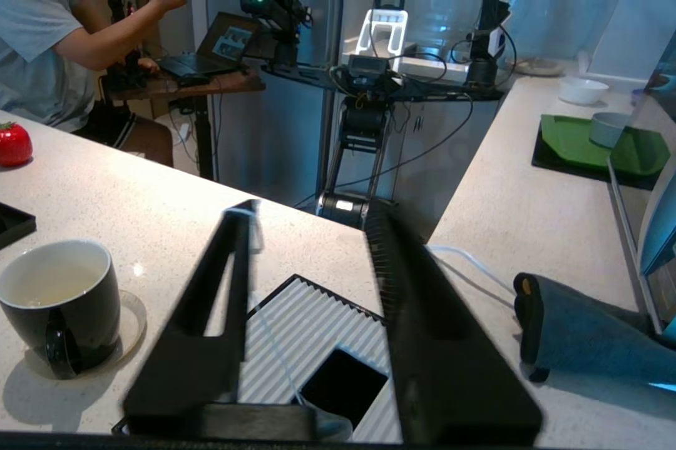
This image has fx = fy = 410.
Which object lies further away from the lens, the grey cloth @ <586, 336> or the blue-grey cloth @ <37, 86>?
The blue-grey cloth.
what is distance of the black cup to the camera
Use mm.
368 mm.
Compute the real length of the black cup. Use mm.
119 mm.
